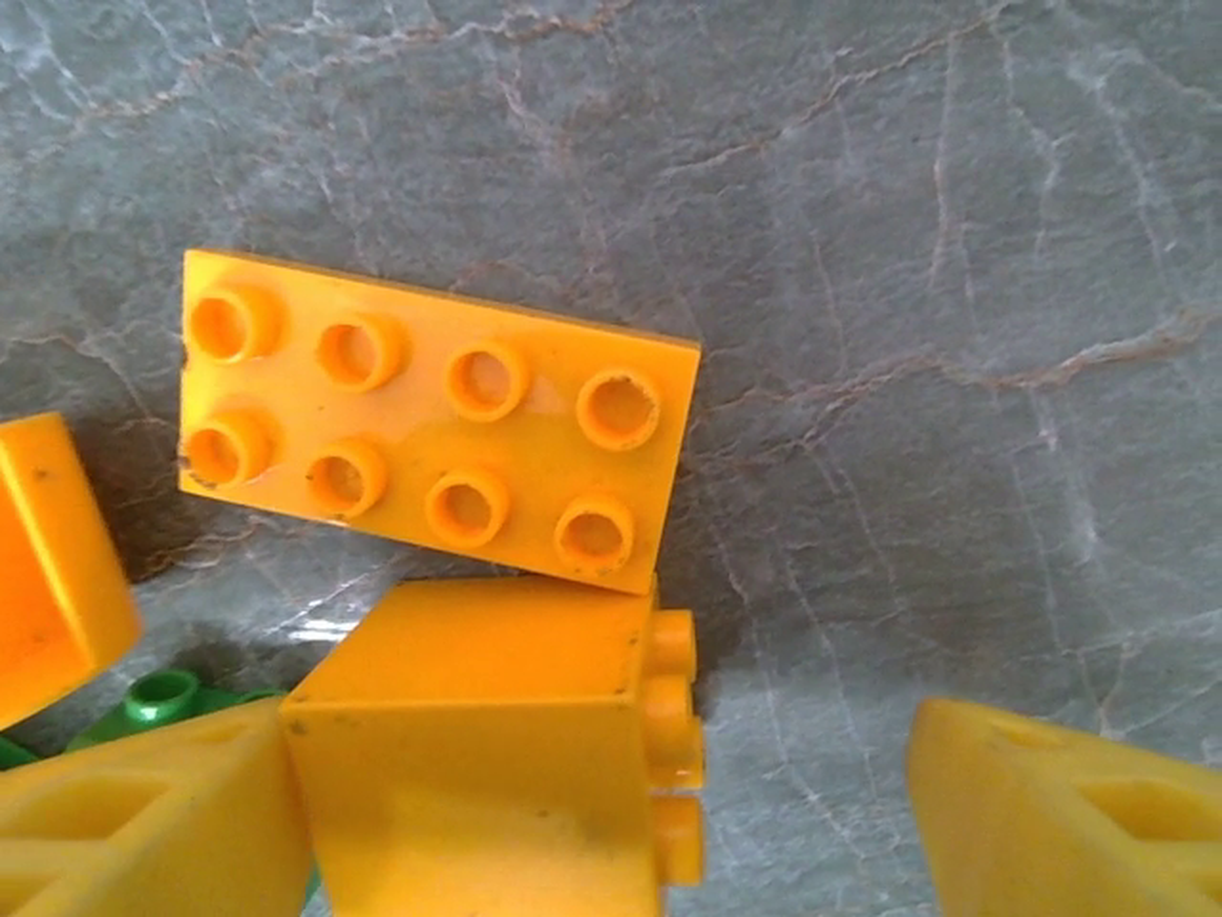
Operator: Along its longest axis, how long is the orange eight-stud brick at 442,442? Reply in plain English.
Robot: The length of the orange eight-stud brick at 442,442 is about 0.06m.
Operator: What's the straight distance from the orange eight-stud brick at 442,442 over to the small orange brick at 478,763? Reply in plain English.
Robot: The 3D distance between the orange eight-stud brick at 442,442 and the small orange brick at 478,763 comes to 0.04m.
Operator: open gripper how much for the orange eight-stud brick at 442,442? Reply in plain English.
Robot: Side to side, the width of the orange eight-stud brick at 442,442 is about 0.03m.
